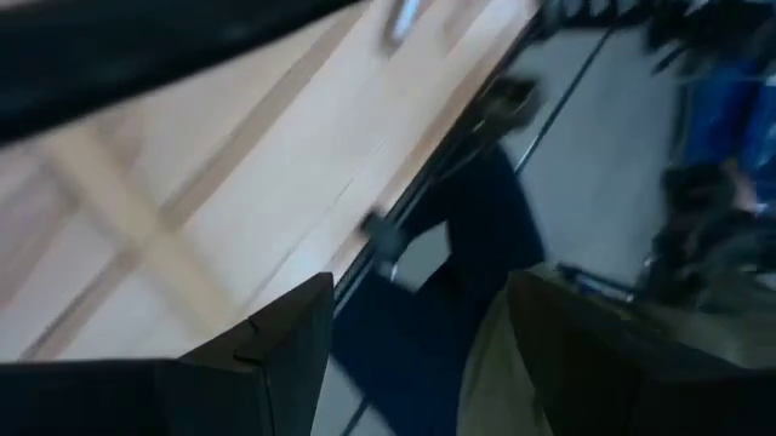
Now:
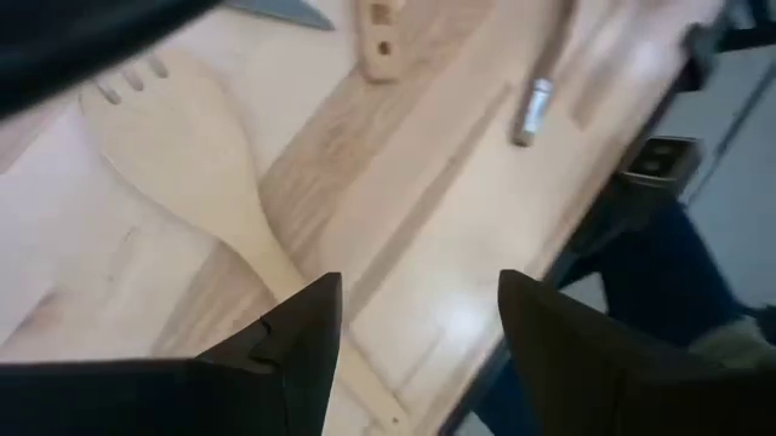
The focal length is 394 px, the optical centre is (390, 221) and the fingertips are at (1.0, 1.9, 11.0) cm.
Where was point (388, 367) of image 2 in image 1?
[235, 282]
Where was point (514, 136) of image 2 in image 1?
[386, 33]
